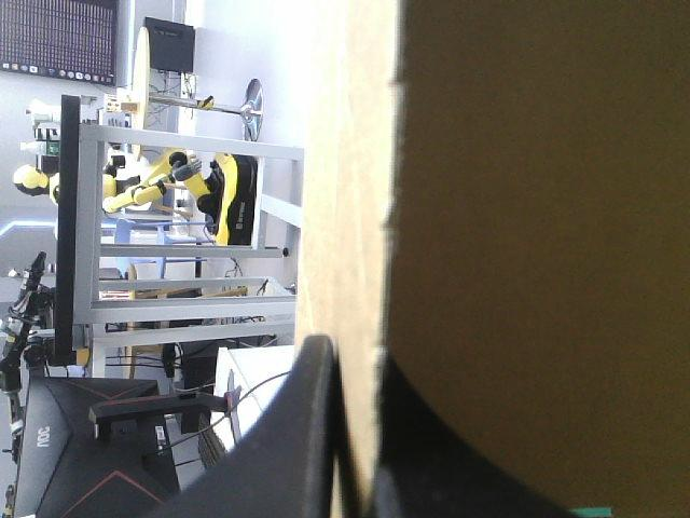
The surface at (258, 398) and the surface at (125, 249): distance (feet)? Number only.
5.2
In this picture, how far from the camera is the surface at (125, 249) (feet)? Number only.
9.2
Depth of the surface at (274, 268) from the viewer (feet)? Number only.
11.1
For this image, determine the depth of the surface at (30, 39). (in feet) Number only.
17.0
